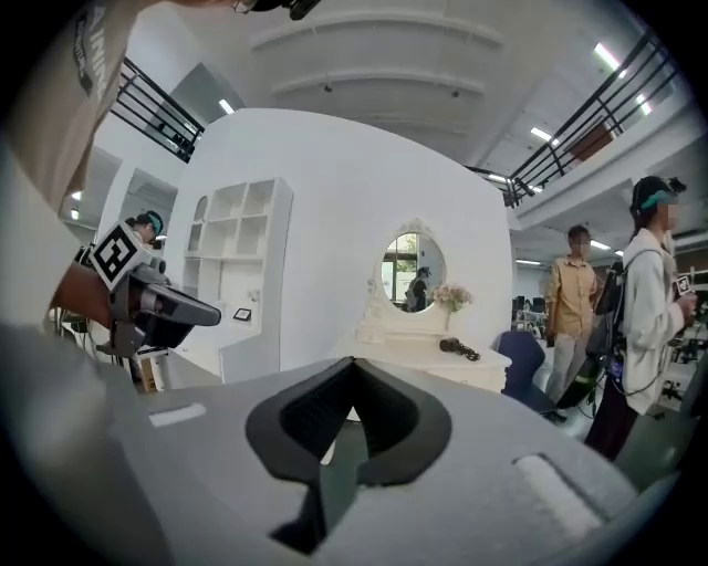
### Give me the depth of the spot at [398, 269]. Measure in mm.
1156 millimeters

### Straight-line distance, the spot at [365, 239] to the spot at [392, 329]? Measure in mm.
660 millimeters

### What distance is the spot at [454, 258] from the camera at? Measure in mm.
1093 millimeters

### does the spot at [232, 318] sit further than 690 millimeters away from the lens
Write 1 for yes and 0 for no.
1

